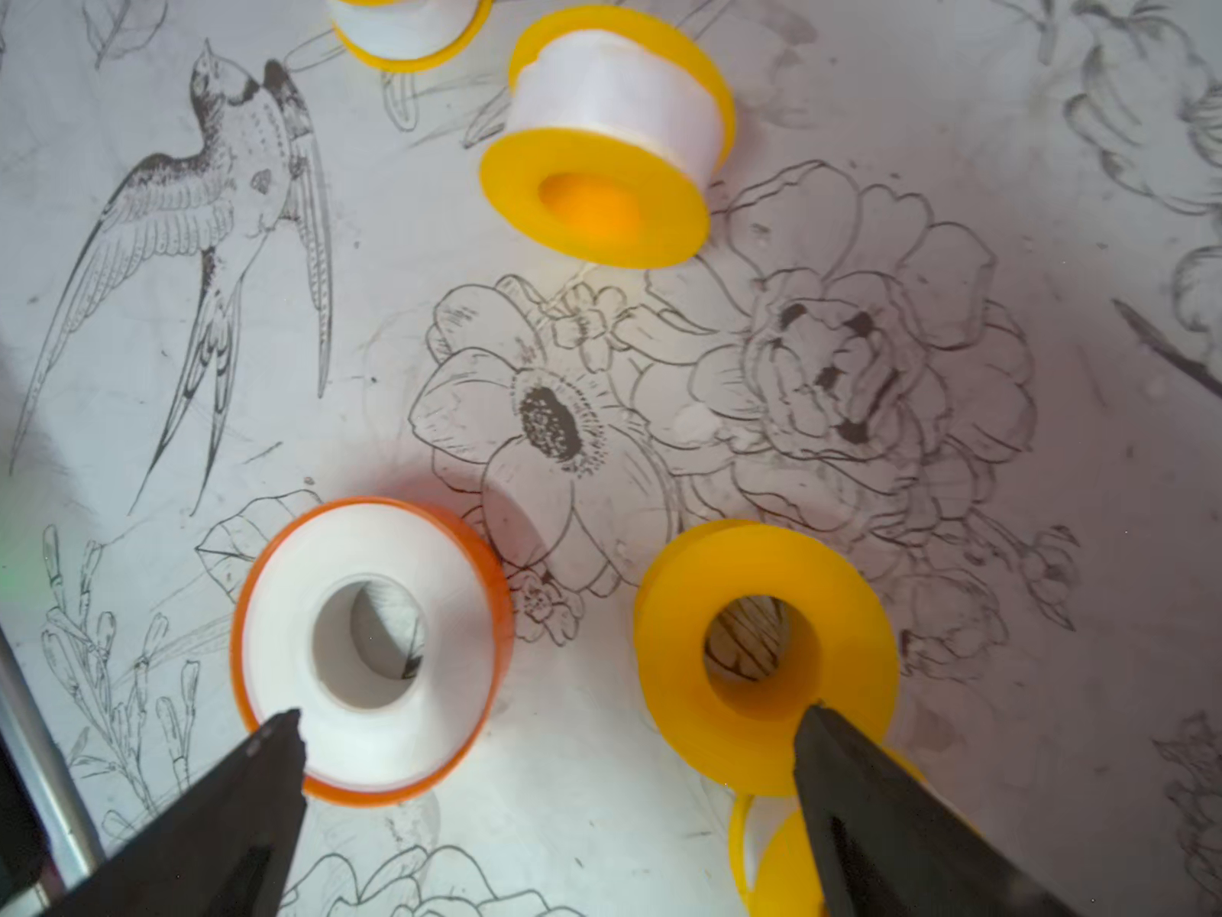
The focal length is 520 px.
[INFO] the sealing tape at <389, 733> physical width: 0.071 meters
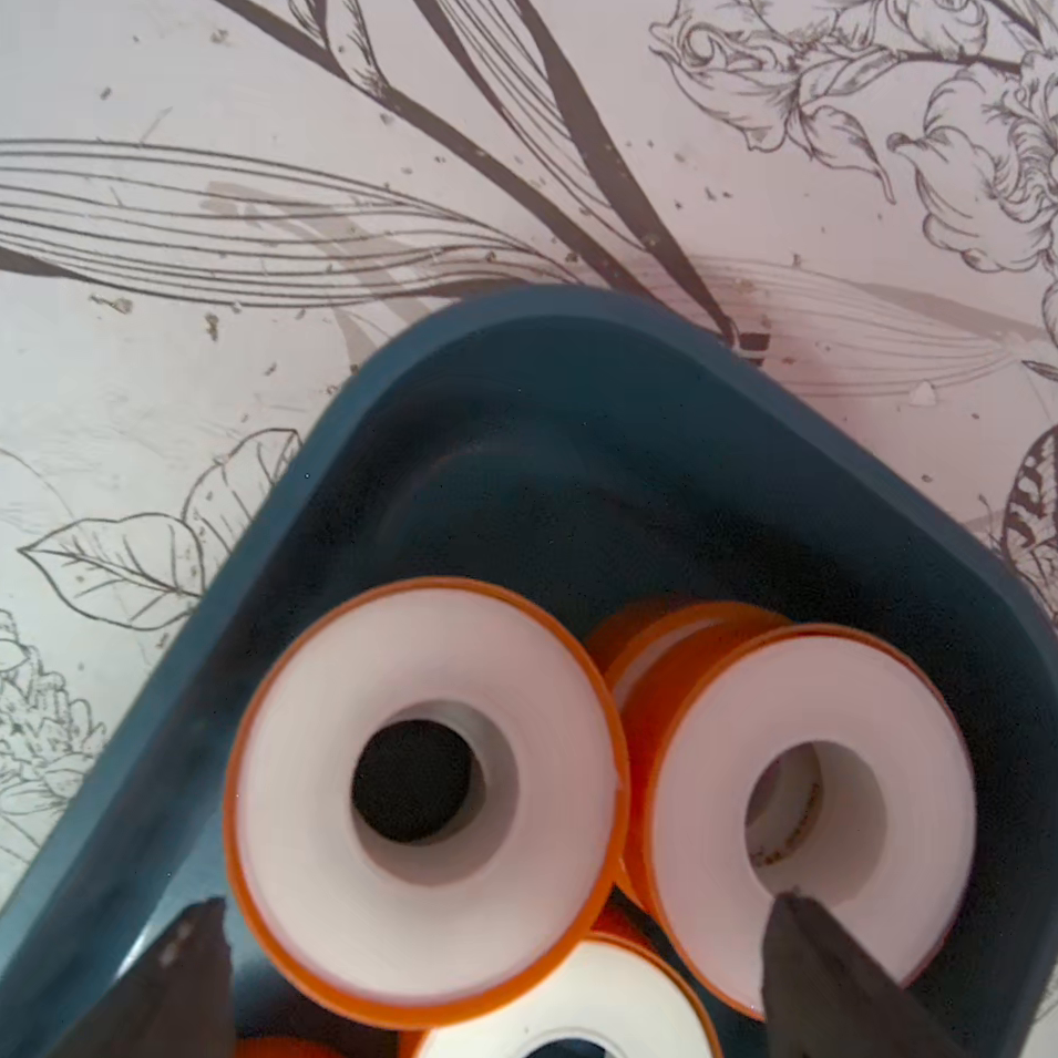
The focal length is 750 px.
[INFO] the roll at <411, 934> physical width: 0.072 meters
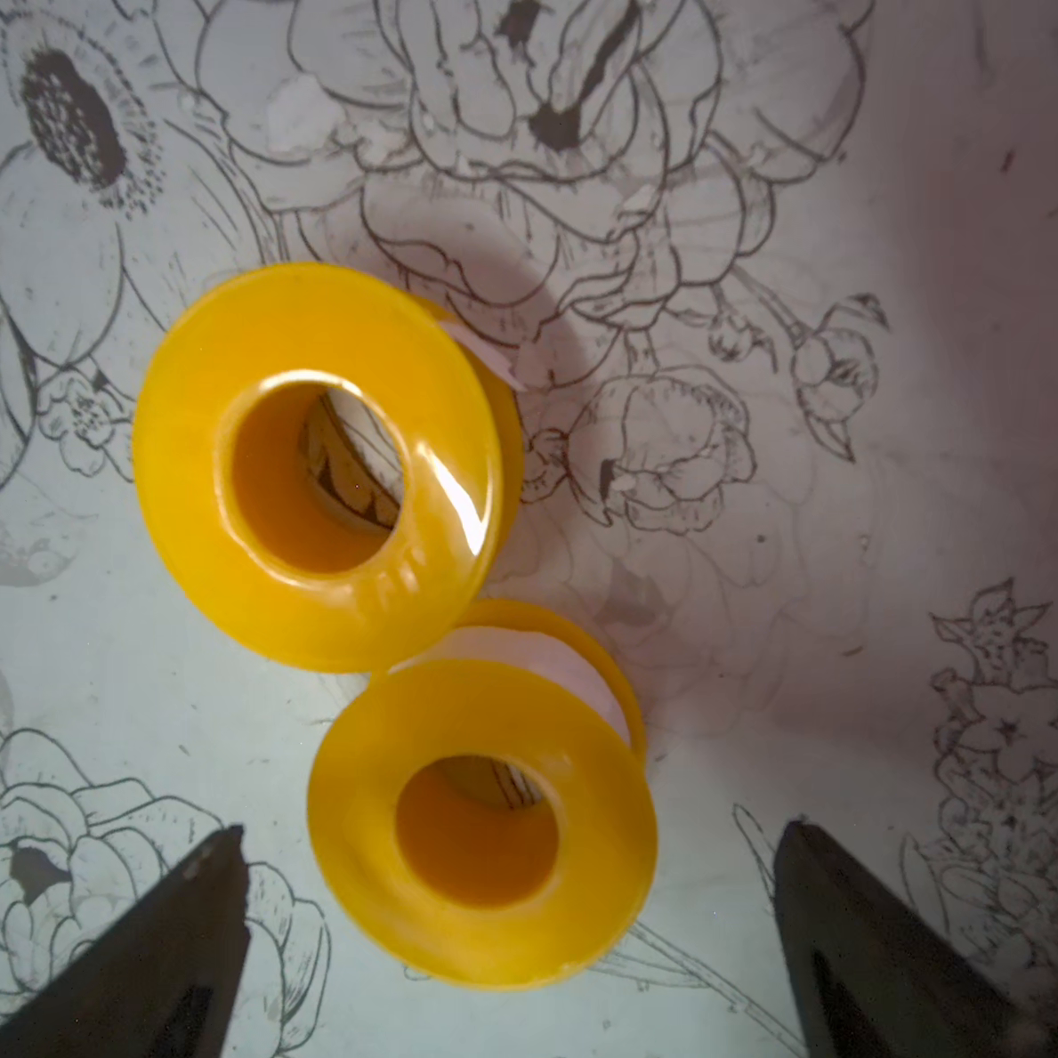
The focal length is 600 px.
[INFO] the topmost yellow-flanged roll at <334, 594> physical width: 0.059 meters
